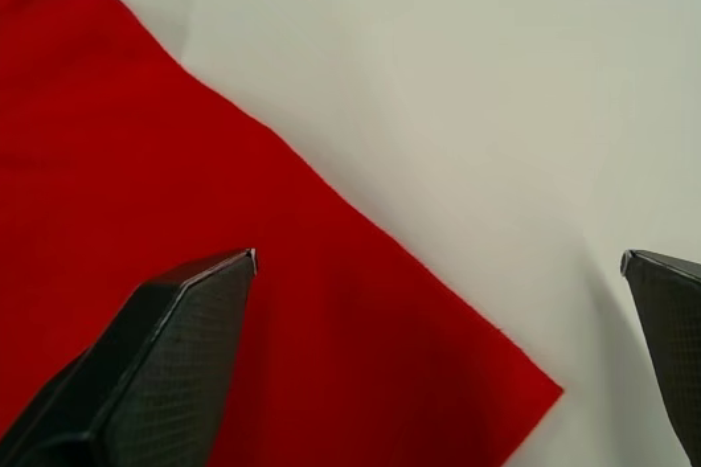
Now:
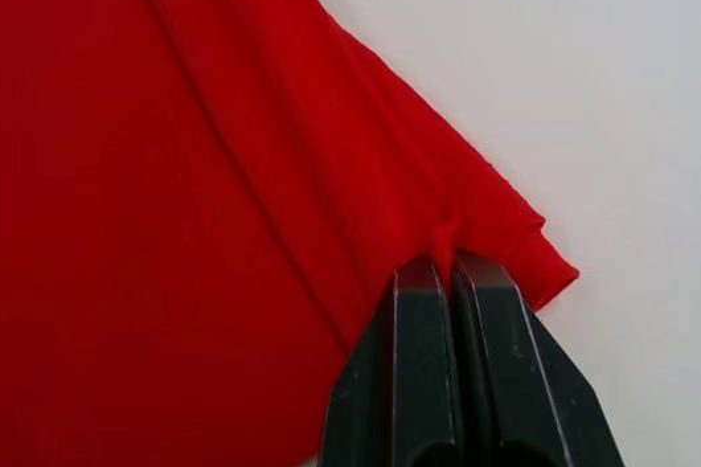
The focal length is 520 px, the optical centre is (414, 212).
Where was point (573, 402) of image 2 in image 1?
on the gripper
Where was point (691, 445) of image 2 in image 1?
out of view
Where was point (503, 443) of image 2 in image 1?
on the gripper
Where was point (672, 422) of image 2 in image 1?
out of view
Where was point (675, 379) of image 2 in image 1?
out of view
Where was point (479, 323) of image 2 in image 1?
on the gripper
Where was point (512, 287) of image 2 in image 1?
on the gripper
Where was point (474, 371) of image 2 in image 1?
on the gripper
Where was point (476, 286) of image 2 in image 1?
on the gripper
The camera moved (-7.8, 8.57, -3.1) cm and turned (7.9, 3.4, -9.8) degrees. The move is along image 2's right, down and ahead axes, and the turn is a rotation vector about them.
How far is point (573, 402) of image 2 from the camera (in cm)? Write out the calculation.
In image 1: it moves with the camera, so can't triangulate
Estimated depth ≈ 6.0 cm
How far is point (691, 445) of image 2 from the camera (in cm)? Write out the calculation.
In image 1: out of view, so can't triangulate
Estimated depth ≈ 8.6 cm
